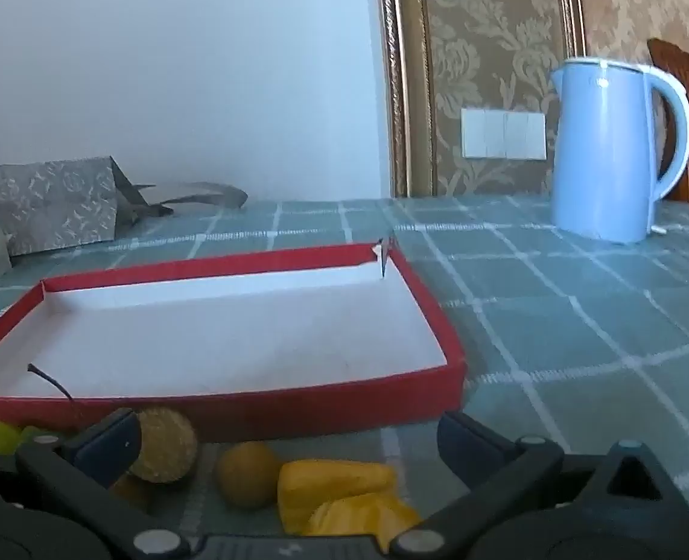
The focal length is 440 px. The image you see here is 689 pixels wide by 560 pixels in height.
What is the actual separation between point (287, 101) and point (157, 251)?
43.1 centimetres

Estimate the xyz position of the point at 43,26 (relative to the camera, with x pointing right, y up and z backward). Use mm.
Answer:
(-596, 544, -667)

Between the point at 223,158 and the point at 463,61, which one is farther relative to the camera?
the point at 223,158

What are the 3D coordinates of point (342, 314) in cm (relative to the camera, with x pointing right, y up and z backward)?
(-0.1, -2.6, -33.7)

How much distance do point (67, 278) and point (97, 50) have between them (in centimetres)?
62.1

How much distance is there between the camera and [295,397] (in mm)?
204

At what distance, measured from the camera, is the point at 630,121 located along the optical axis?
46.1 cm

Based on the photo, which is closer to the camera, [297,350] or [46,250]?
[297,350]

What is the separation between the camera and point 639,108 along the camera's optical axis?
17.83 inches

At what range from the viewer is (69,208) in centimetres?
52.6

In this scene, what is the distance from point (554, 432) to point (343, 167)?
71.1 centimetres

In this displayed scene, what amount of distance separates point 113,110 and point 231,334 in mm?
690

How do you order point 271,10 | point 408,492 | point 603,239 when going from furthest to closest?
point 271,10 → point 603,239 → point 408,492

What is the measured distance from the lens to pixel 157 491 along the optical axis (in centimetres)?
17.9

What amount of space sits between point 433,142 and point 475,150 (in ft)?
0.264

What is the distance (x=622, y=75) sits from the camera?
0.444 m

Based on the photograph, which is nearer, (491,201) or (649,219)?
(649,219)

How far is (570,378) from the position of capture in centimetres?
25.5

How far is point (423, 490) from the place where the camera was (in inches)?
7.17

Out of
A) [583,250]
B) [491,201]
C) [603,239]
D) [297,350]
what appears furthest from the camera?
[491,201]

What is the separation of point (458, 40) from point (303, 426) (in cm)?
72.5

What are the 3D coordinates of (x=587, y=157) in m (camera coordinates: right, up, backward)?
(0.314, 0.157, -0.501)

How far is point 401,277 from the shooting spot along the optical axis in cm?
34.7
